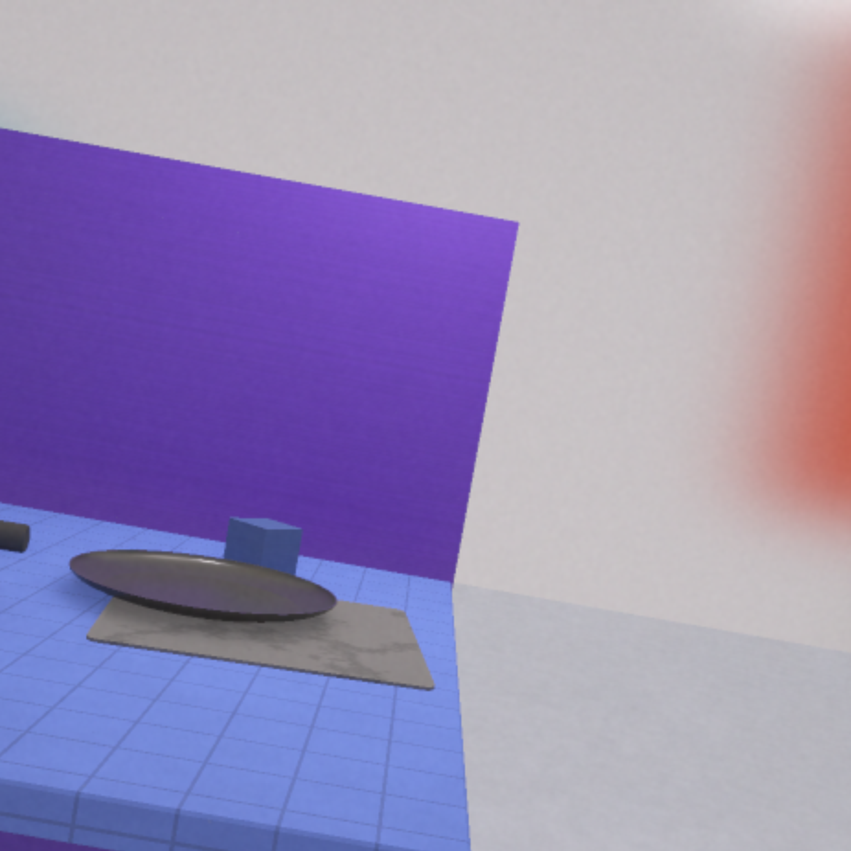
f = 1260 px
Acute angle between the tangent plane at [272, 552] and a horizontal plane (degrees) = 89
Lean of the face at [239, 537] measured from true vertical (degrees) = 0
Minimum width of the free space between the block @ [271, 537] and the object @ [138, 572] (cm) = 3.5
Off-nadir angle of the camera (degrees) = 87
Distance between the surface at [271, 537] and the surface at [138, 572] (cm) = 15.1
